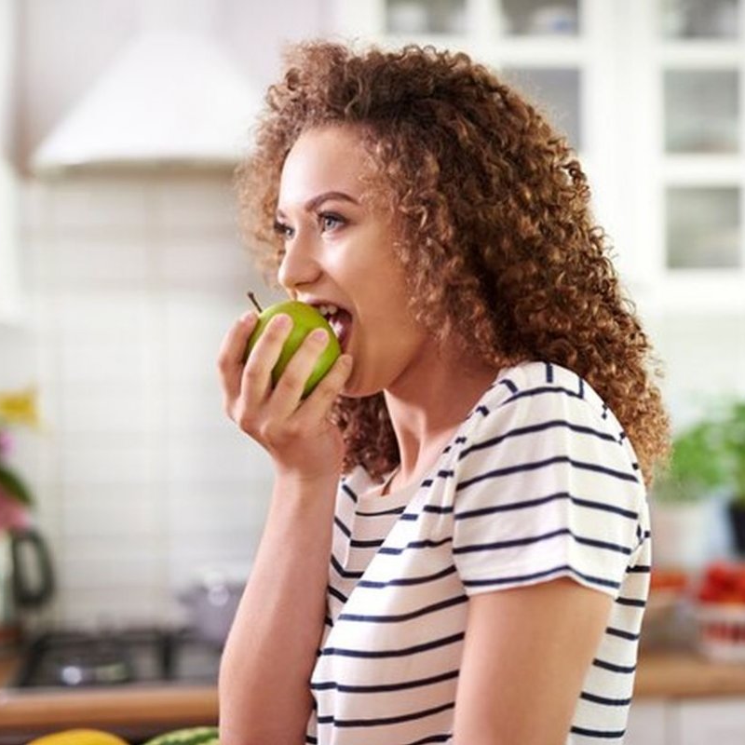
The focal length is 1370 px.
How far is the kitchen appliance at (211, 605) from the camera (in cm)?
263.6
